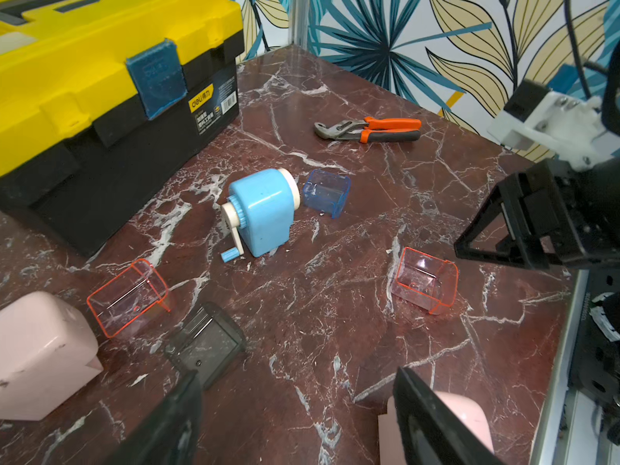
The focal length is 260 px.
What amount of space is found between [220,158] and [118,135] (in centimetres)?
16.5

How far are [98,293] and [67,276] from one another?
0.045m

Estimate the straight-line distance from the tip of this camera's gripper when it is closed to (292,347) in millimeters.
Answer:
181

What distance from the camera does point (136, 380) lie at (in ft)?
0.765

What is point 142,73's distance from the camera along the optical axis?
25.5 cm

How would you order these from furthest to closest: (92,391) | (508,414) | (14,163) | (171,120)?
(171,120), (508,414), (92,391), (14,163)

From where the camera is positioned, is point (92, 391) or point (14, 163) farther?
point (92, 391)

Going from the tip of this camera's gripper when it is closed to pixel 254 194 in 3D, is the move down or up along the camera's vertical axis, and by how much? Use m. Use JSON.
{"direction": "up", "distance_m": 0.086}

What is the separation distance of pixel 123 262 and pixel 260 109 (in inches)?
13.78

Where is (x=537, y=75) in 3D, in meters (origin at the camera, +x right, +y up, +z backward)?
(0.397, 0.258, -0.471)

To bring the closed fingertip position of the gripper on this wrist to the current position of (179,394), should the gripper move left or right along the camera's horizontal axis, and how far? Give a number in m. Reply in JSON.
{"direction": "left", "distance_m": 0.035}

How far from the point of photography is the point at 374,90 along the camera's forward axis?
1.924 feet

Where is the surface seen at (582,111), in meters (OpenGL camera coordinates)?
(0.199, 0.083, -0.198)

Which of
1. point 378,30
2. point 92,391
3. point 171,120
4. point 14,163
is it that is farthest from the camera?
point 378,30

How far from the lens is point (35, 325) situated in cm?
17.8

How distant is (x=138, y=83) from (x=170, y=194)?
140 mm

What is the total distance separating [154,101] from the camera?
0.913 ft

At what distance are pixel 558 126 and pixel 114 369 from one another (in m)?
0.424

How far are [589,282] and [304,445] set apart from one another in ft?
1.302

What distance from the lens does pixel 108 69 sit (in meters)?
0.229

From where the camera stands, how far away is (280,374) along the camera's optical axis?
0.825 feet

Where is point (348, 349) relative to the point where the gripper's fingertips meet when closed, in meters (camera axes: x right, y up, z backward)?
(0.043, -0.063, -0.176)

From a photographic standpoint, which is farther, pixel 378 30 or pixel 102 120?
pixel 378 30

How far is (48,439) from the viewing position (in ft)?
0.668

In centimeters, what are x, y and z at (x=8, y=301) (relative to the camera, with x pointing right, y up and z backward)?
(-31.3, -6.7, -25.7)

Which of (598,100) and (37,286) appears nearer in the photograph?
(598,100)

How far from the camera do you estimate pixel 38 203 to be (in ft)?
0.708
